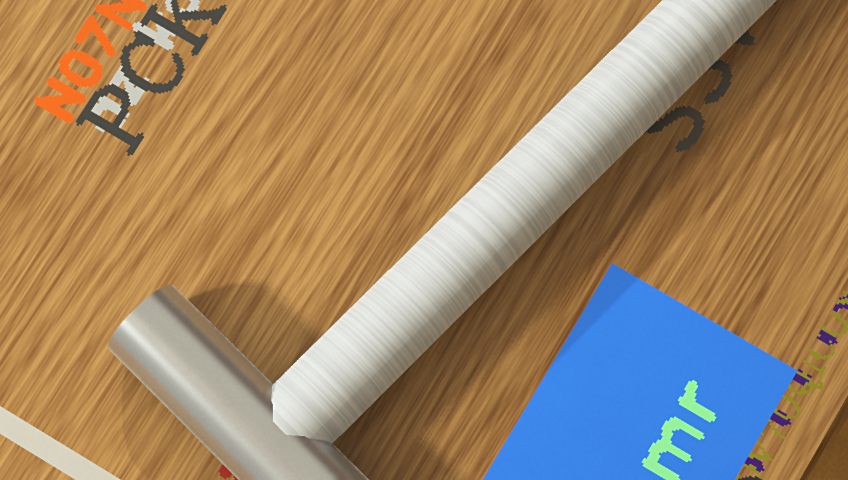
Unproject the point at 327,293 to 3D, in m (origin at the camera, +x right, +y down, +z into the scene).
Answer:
(-0.029, 0.016, 0.729)

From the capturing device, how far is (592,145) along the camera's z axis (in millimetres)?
714

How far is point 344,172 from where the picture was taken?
737mm

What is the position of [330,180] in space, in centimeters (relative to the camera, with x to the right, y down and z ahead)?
(-2.9, -1.8, 73.7)

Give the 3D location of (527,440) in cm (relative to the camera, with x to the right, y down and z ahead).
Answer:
(3.1, 6.0, 71.9)

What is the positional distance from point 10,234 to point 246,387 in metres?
0.094

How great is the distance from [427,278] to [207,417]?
0.076 metres

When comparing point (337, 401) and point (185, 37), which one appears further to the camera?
point (185, 37)

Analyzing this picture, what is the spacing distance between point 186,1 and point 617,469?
0.197 meters

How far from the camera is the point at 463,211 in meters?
0.711

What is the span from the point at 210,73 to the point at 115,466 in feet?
0.410

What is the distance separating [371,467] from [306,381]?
3.8cm

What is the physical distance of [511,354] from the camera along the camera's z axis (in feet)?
2.378

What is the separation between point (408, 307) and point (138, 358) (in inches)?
3.17

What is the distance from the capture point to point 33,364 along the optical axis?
72.5cm

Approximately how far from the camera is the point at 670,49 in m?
0.718

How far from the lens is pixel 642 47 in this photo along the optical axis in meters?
0.719

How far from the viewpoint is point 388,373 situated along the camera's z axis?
2.309 ft

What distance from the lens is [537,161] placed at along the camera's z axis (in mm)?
711
